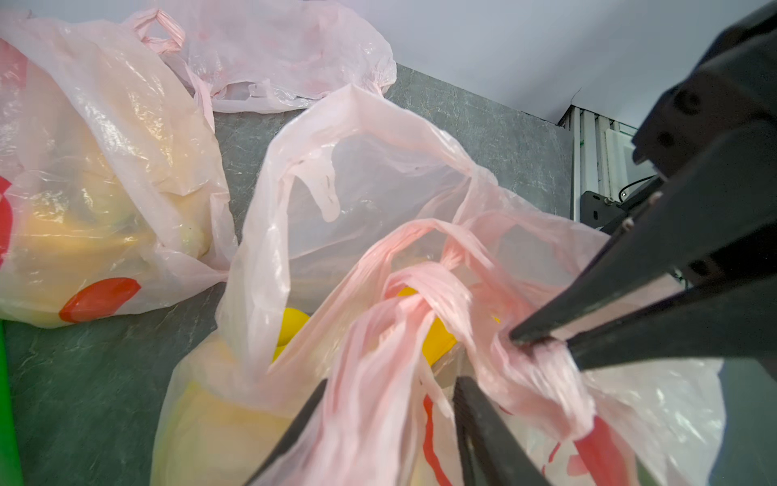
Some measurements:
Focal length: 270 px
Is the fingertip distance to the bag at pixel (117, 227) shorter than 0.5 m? yes
